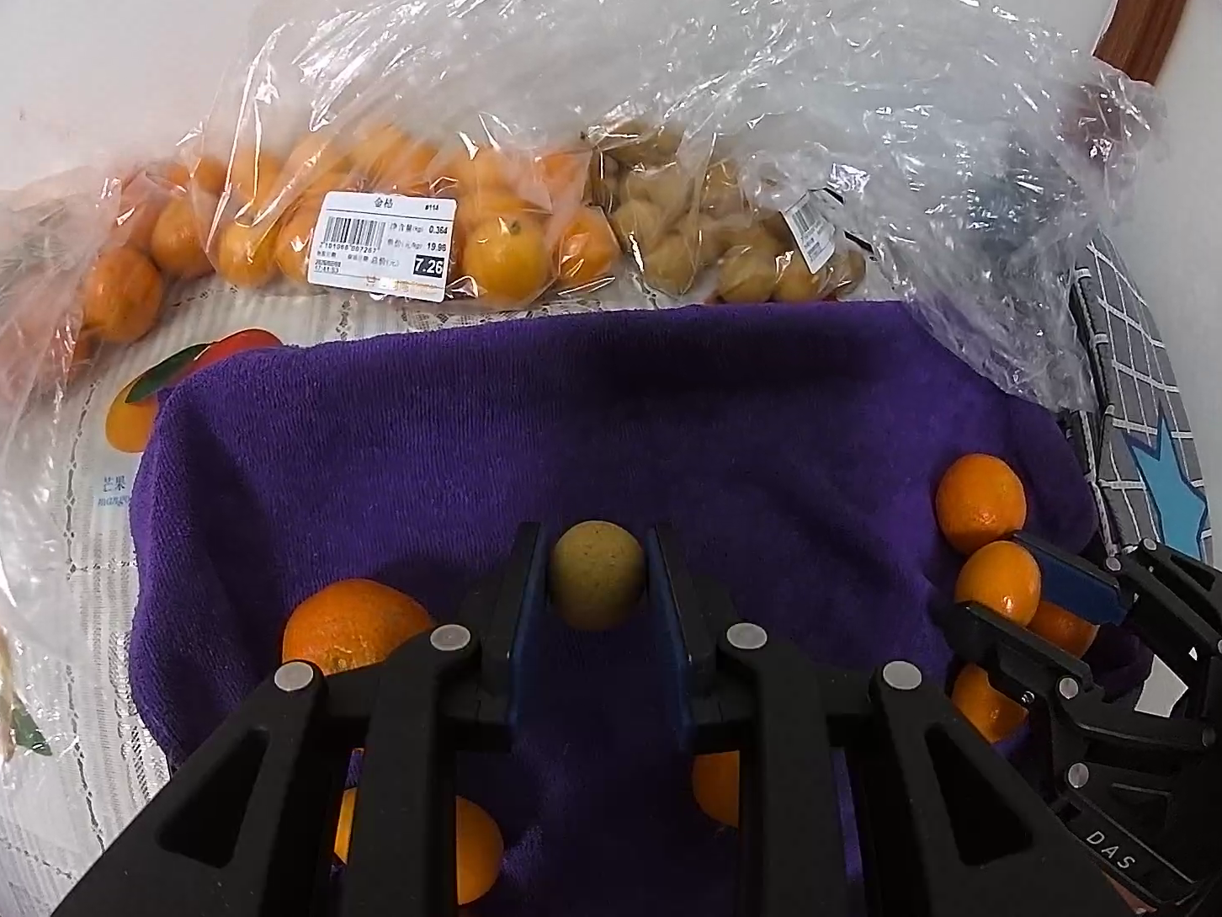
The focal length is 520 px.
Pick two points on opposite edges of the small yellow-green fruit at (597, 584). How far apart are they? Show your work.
Actual size ≈ 2.6 cm
Edge pixels: (597, 520), (597, 631)
Size in the image = 631 − 520 = 111 px
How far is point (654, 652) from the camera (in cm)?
13.0
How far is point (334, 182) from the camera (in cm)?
16.9
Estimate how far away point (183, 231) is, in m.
0.161
